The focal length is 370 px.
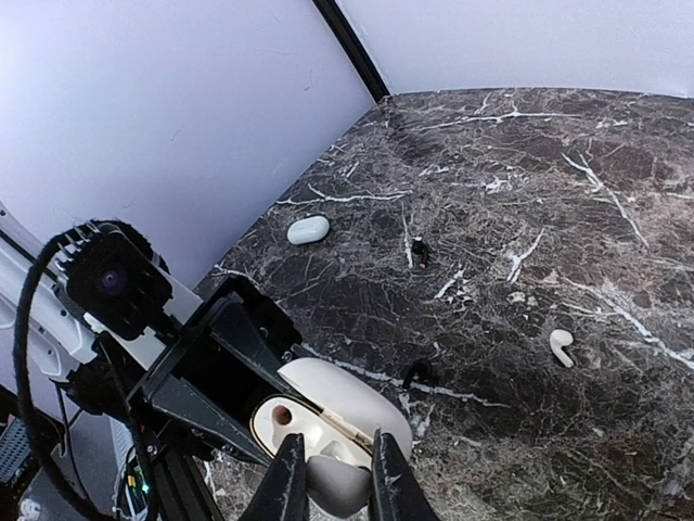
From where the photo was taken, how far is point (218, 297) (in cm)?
20.0

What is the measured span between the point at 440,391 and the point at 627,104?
0.440 metres

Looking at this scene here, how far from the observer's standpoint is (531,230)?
33.1cm

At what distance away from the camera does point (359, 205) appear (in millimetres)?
520

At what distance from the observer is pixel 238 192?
68.8 cm

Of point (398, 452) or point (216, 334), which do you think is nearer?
point (398, 452)

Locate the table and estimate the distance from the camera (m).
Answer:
(521,174), 0.389 m

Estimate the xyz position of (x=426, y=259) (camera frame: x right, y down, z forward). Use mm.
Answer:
(94, -2, 380)

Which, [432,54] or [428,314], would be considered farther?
[432,54]

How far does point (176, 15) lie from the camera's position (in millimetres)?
524

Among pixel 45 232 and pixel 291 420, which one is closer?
pixel 291 420

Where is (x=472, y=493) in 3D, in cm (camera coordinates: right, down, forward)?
(9.3, 16.0, 21.1)

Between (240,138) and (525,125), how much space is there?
0.496 meters

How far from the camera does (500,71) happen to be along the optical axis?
541 mm

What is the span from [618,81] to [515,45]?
17.6cm

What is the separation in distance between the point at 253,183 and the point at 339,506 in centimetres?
67.7

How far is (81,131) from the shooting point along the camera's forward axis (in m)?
0.492

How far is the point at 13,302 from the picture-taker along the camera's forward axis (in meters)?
0.223
